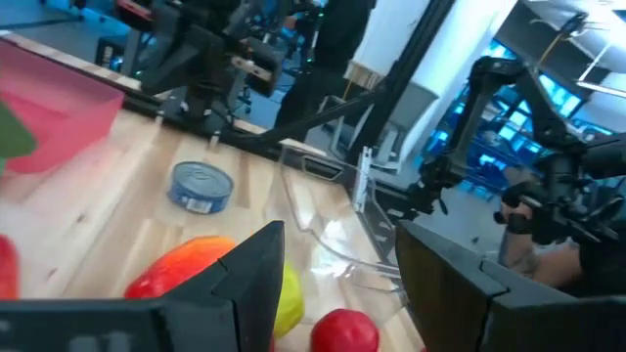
In this image, the depth of pixel (x=96, y=109) is roughly 41.2 cm.
From the lens, pixel (x=344, y=299) is about 41.1 cm away.
In this photo, of pixel (x=598, y=44) and pixel (x=270, y=264), the more distant one is pixel (x=598, y=44).
The 3D distance between pixel (x=270, y=264) and pixel (x=461, y=212) comes to 446.7 cm.
Of pixel (x=461, y=212) and pixel (x=347, y=315), the camera is closer to pixel (x=347, y=315).
Judging by eye, pixel (x=593, y=31) is 422.6 cm from the camera.
